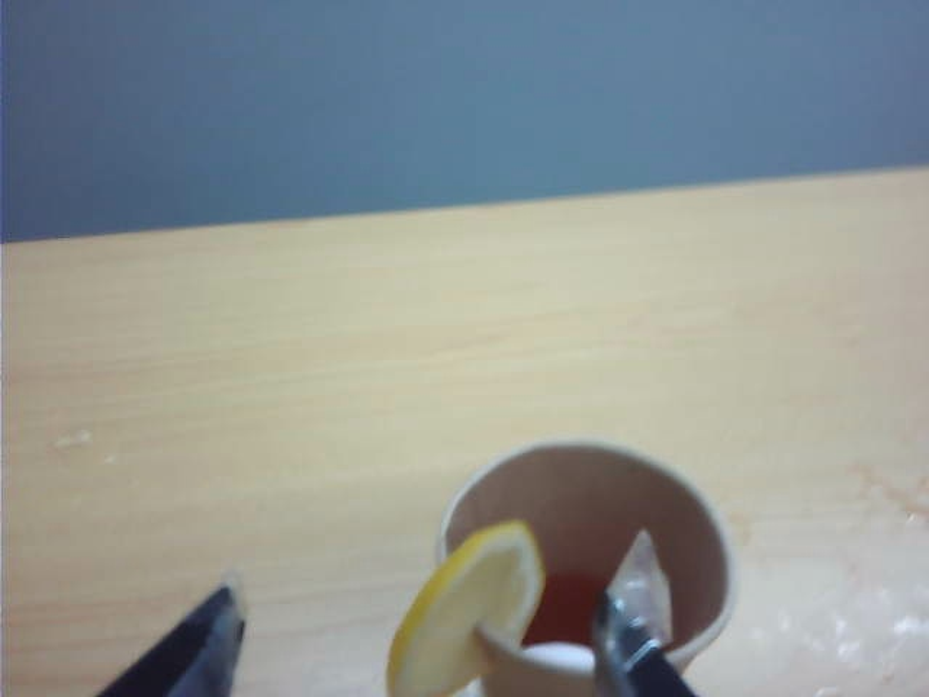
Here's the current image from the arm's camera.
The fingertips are 149 mm off the table.
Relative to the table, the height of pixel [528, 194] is 0 mm.
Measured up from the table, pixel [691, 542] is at 83 mm.
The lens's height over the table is 236 mm.
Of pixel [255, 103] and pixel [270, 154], pixel [270, 154] is lower.
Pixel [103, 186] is 38 mm above the table.
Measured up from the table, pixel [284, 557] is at 0 mm.
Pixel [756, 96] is 67 mm above the table.
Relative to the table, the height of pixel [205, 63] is 120 mm.
